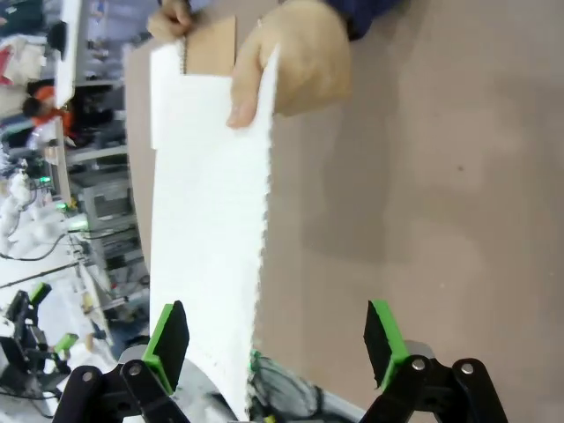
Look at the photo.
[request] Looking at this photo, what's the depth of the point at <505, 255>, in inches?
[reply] Looks like 9.1 in.
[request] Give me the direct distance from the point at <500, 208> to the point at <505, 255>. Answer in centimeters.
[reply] Approximately 4.2 cm.
